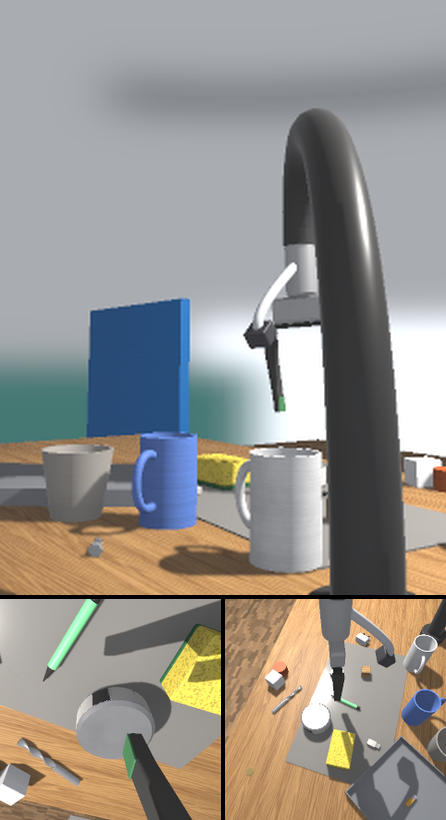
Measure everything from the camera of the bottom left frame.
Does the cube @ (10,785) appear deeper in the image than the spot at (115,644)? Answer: yes
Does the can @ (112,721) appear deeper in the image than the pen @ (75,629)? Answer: yes
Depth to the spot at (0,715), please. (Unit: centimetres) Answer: Its depth is about 24.4 centimetres.
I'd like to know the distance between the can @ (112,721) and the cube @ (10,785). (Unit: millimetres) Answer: About 182 millimetres.
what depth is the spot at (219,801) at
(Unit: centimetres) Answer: 38.5 centimetres, roughly.
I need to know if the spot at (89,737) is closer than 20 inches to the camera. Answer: yes
